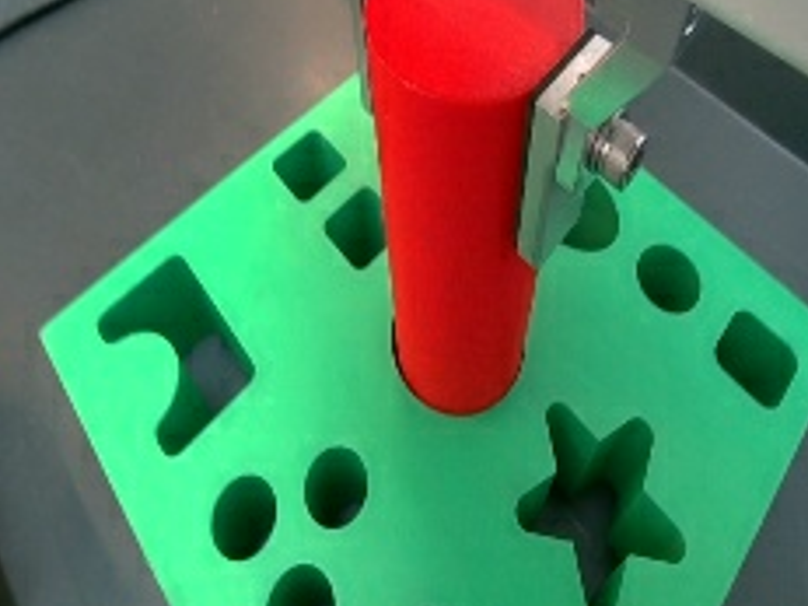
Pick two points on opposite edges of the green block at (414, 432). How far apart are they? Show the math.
True size: about 24.9 cm
Edges: (100, 281), (731, 584)
Apparent size = sqrt((731 - 100)^2 + (584 - 281)^2) = 700 px
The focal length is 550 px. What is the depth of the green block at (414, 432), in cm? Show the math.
Depth = focal length * true size / apparent size = 550 * 24.9 / 700 = 19.6 cm
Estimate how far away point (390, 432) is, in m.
0.196
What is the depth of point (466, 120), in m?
0.113
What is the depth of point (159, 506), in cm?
18.3
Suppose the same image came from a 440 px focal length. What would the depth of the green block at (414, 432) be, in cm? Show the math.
Depth = focal length * true size / apparent size = 440 * 24.9 / 700 = 15.7 cm
